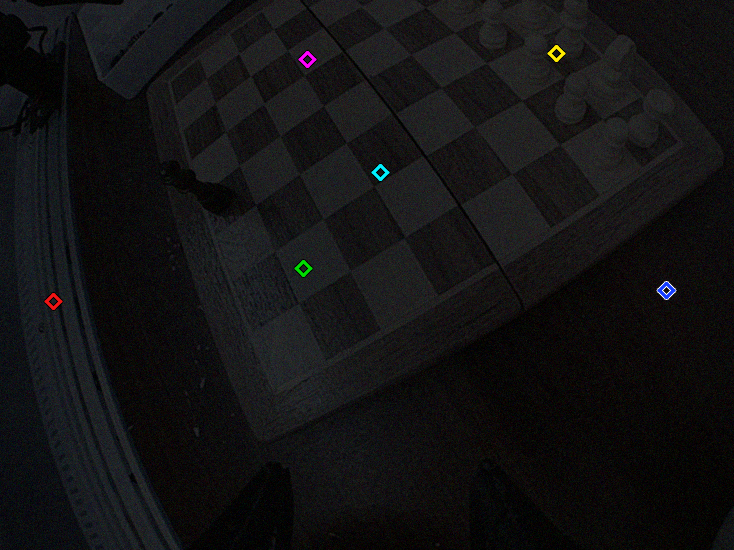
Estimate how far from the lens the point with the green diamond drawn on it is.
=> The point with the green diamond drawn on it sits about 18.7 cm away.
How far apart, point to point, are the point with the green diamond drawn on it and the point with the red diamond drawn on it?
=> About 29.1 cm apart.
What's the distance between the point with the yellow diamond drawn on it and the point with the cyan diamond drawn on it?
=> 12.0 cm or so.
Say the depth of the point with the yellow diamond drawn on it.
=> 17.2 cm or so.
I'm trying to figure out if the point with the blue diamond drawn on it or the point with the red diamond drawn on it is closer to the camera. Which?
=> That's the point with the blue diamond drawn on it.
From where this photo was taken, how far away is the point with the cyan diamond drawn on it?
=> Roughly 18.6 cm from the viewpoint.
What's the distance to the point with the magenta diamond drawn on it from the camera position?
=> Roughly 21.5 cm from the viewpoint.
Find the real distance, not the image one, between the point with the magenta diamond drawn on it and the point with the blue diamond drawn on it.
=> It's about 24.3 cm.
